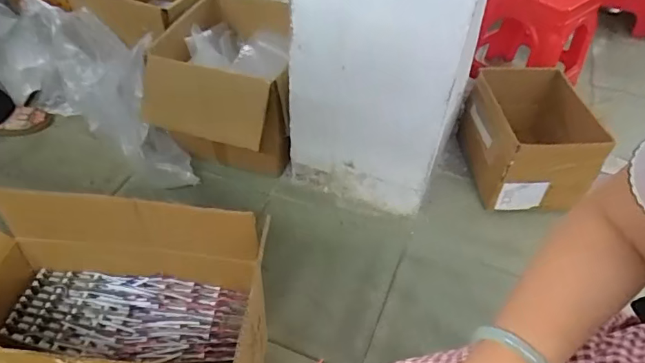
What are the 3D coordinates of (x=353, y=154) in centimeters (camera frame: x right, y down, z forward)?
(7.8, -6.9, 121.5)

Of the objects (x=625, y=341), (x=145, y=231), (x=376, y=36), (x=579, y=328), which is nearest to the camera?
(x=579, y=328)

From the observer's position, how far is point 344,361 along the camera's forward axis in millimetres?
1028

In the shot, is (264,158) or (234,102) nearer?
(234,102)

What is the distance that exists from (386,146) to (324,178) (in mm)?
242

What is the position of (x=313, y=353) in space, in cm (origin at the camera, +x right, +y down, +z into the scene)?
(-1.9, 38.1, 103.4)

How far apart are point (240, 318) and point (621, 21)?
7.056ft

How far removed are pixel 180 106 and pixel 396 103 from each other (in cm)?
48.6

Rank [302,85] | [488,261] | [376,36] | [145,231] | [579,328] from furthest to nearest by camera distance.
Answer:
[488,261] > [302,85] > [376,36] > [145,231] > [579,328]

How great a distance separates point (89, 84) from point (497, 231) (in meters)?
1.266

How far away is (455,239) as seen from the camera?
50.71 inches

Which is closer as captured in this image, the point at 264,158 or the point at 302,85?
the point at 302,85

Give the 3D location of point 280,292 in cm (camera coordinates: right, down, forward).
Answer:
(-10.7, 28.1, 118.6)

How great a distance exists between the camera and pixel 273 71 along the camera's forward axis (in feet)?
4.812

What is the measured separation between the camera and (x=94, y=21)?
1.361 metres

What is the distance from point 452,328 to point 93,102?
1.212 m

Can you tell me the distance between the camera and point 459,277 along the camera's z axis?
121.1cm

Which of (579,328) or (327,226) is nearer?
(579,328)

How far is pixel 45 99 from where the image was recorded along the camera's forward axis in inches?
61.73

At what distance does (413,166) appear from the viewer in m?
1.195

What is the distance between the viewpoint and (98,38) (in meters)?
1.421

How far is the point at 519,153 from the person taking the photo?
1.156 m

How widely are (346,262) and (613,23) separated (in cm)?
176.0
